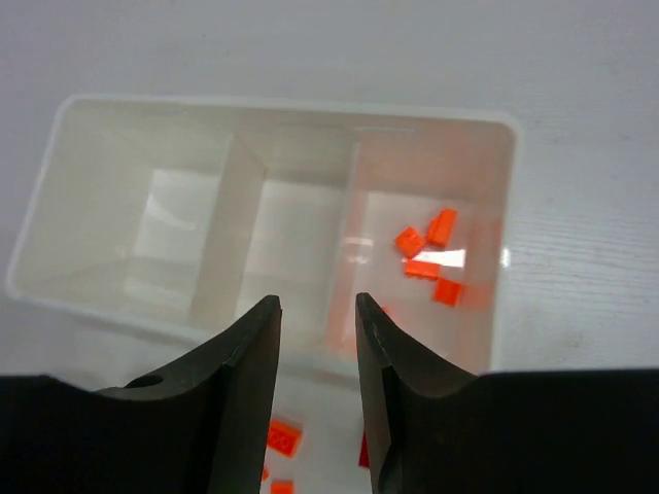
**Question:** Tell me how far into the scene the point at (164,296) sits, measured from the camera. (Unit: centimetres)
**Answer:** About 33 centimeters.

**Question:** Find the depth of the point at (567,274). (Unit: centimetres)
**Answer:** About 27 centimeters from the camera.

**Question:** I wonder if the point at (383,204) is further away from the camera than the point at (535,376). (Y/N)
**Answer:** Y.

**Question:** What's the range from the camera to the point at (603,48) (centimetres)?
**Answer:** 29 centimeters.

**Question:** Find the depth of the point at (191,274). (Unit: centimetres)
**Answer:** About 33 centimeters.

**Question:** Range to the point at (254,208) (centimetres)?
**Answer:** Approximately 32 centimeters.

